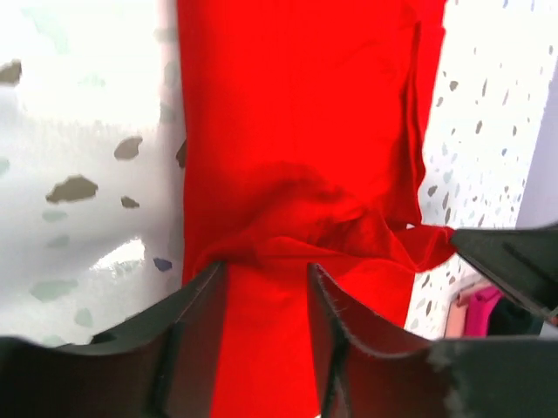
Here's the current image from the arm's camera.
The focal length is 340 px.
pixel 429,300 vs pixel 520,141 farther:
pixel 520,141
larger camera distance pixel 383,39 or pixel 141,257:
pixel 383,39
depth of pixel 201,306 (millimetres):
103
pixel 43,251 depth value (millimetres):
142
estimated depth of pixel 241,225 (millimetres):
186
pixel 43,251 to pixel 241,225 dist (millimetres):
91
